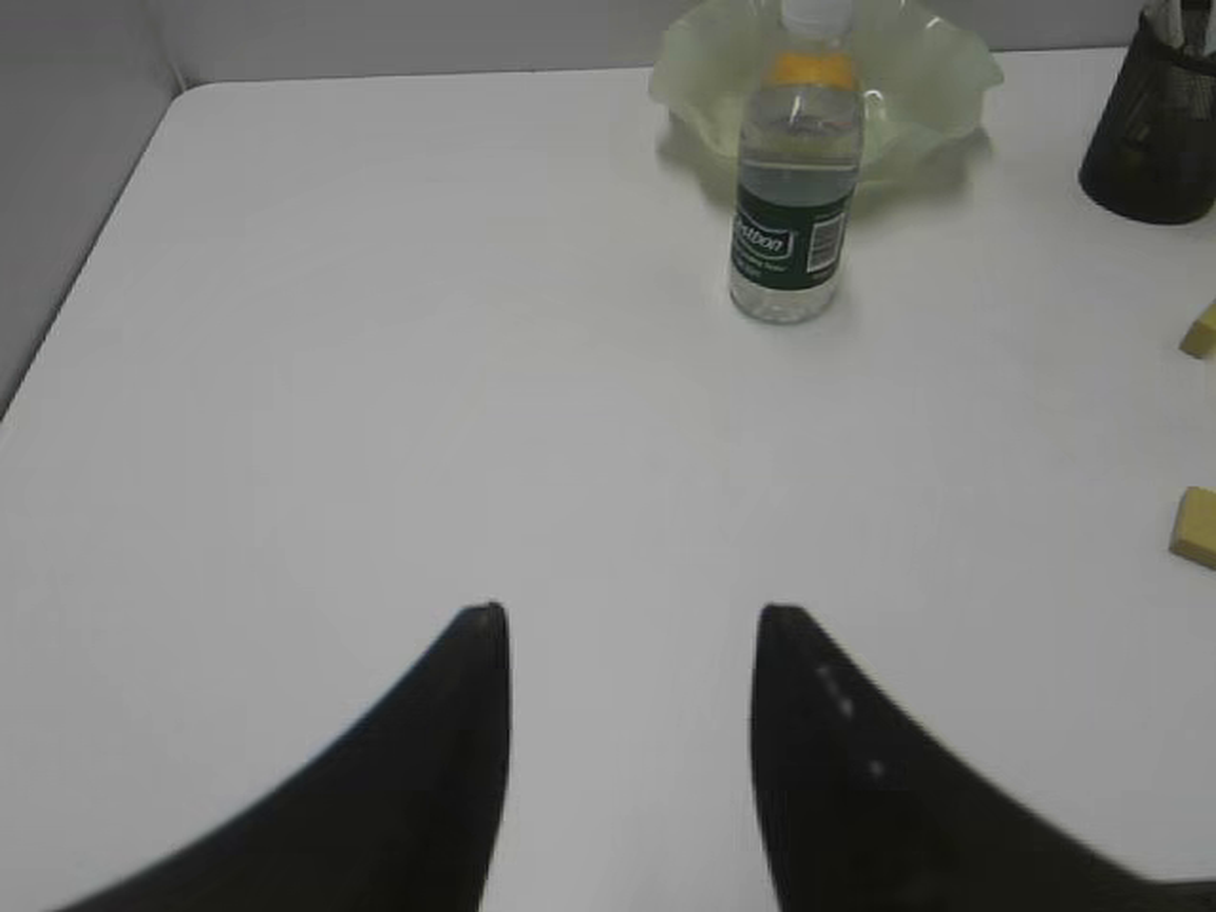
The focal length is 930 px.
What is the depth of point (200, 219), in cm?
57.7
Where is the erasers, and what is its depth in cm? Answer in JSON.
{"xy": [1196, 527], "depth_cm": 40.0}
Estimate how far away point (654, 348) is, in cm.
49.4
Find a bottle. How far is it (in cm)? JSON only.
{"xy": [797, 211], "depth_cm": 45.1}
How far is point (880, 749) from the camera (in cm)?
8.3
